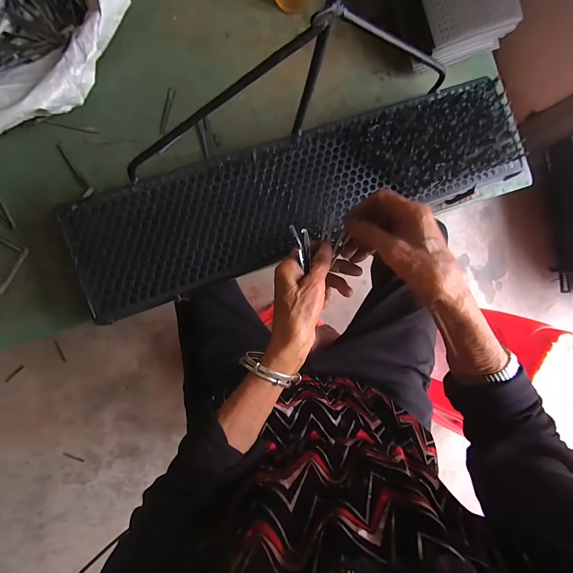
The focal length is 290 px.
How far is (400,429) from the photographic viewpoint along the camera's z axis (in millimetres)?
398

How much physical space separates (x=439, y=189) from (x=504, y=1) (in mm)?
287

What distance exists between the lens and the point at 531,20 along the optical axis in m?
1.002

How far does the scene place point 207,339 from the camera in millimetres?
489

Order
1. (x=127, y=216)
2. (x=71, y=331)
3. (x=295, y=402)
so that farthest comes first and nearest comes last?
(x=71, y=331), (x=295, y=402), (x=127, y=216)

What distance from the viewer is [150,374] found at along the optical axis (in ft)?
3.274

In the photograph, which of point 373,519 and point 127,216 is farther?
point 127,216

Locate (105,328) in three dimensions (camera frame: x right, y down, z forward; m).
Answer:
(-0.574, 0.133, 0.929)

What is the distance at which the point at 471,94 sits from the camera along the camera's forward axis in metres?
0.391

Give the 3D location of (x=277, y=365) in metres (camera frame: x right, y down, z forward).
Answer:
(-0.009, 0.079, 0.292)

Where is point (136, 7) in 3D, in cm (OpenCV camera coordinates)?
(-21.2, -39.3, 41.2)

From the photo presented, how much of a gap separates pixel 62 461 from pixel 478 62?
4.783 feet

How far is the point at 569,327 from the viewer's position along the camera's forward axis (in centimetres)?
124.1

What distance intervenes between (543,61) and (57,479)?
2.139m

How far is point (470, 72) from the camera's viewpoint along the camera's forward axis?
528 mm

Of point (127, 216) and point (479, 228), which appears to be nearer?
point (127, 216)

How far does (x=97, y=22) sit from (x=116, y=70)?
0.055 metres

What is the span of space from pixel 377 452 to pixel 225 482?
15.4 cm

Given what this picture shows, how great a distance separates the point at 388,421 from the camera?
1.309ft

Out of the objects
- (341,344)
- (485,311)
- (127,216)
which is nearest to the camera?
(127,216)

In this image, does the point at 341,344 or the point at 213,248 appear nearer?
the point at 213,248

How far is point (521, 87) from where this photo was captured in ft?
3.743

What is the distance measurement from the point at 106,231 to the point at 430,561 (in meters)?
0.411
